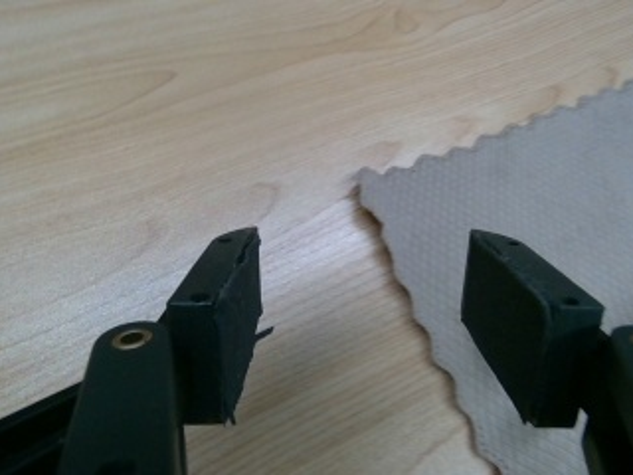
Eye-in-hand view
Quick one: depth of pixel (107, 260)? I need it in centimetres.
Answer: about 13.8 cm
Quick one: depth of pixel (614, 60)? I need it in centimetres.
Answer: about 19.8 cm
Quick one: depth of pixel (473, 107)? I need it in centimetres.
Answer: about 17.8 cm
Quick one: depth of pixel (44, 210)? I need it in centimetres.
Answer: about 14.2 cm
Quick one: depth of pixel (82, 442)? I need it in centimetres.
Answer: about 5.0 cm
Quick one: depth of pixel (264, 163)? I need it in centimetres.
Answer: about 15.8 cm
